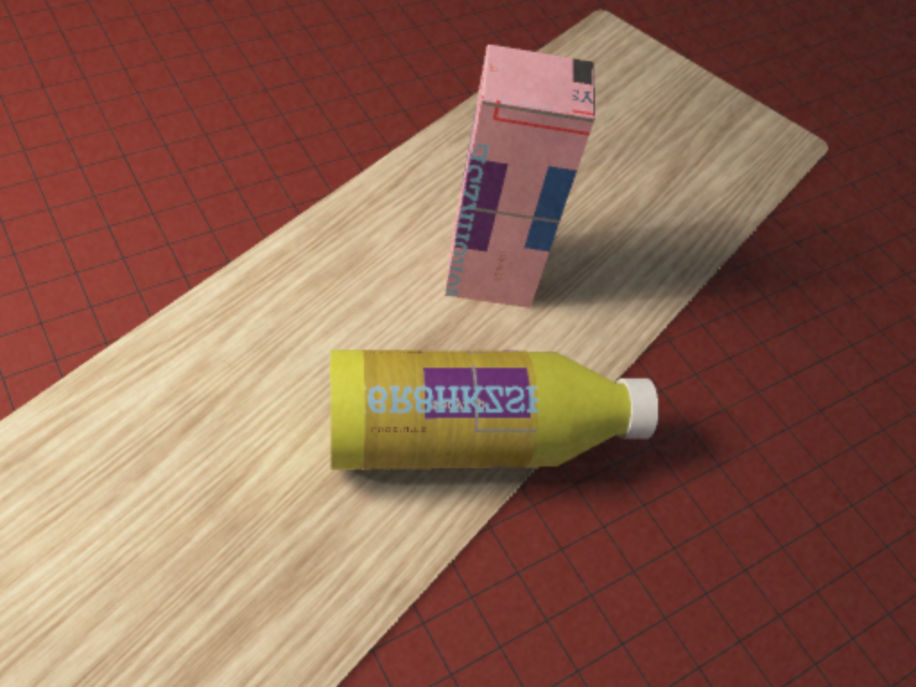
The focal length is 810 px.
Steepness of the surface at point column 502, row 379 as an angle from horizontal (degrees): 1
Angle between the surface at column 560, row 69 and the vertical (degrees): 90
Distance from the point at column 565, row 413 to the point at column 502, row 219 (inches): 4
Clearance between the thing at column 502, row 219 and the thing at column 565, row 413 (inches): 2
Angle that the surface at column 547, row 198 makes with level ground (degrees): 90
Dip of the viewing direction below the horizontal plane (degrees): 54
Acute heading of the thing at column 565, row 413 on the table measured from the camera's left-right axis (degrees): 5
